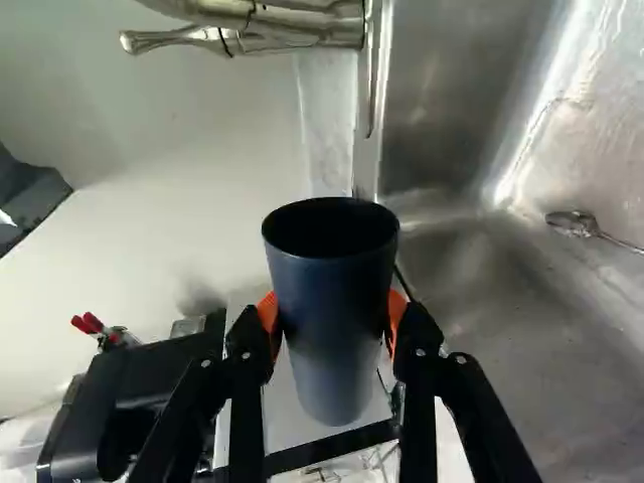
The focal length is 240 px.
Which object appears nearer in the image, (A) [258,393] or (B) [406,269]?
(A) [258,393]

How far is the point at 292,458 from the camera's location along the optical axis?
367 mm

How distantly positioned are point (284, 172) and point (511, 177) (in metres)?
0.397

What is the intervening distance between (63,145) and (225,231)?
29.7 centimetres

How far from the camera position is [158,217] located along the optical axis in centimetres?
50.7

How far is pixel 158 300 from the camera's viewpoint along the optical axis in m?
0.665

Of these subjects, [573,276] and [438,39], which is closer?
[438,39]

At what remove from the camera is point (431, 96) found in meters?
0.303

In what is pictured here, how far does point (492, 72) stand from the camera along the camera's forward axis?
0.287m

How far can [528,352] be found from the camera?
251 millimetres

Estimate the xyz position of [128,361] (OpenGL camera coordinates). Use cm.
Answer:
(-44.2, -24.3, -51.8)

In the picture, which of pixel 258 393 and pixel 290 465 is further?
pixel 290 465

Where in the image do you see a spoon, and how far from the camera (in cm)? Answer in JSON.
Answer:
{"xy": [574, 222], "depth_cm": 29.1}

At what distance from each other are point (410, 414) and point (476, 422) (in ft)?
0.090

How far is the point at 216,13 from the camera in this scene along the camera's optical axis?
0.194 meters

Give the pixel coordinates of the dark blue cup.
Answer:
(337,333)

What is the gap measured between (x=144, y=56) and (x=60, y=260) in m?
0.486

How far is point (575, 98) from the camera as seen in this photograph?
266mm

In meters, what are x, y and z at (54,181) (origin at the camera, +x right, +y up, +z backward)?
(-0.471, 0.118, -0.397)
